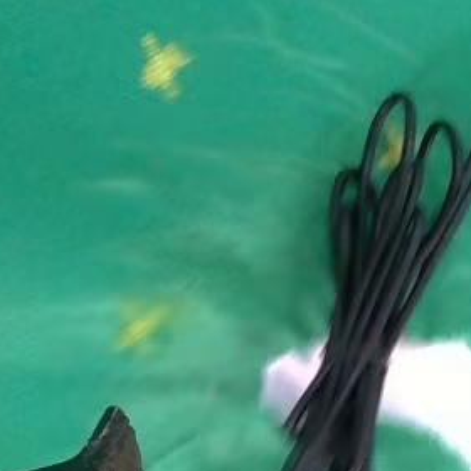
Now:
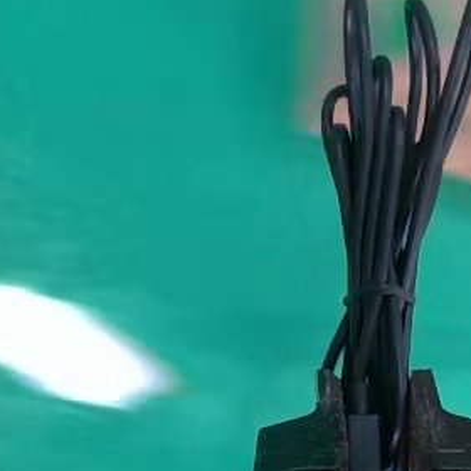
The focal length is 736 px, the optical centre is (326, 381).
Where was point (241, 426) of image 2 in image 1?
out of view
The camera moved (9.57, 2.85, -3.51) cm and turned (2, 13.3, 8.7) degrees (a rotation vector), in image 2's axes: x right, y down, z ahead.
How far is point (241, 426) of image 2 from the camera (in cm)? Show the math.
In image 1: out of view, so can't triangulate
Estimated depth: about 28.0 cm
